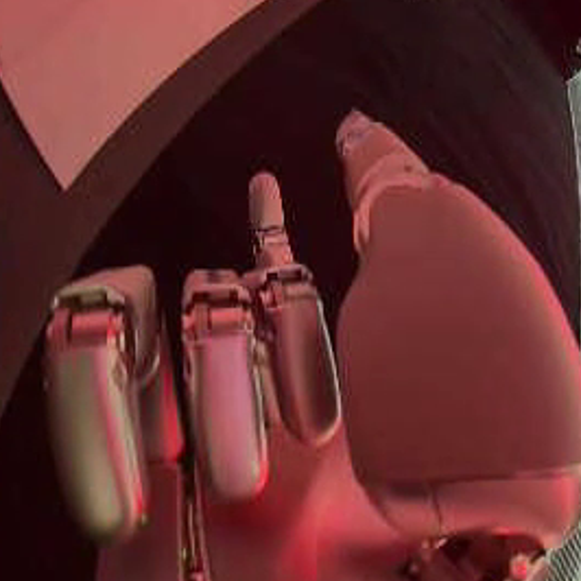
lens-to-point at 81,269 distance	0.267 metres
the point at 212,55 or the point at 549,184 farther away	The point at 549,184
the point at 105,51 range from camera	0.142 metres
the point at 145,18-to-point at 162,116 depth gap	0.127 metres
depth at the point at 88,138	0.179 metres
straight-line distance the point at 105,51 to the point at 81,269	0.188 metres
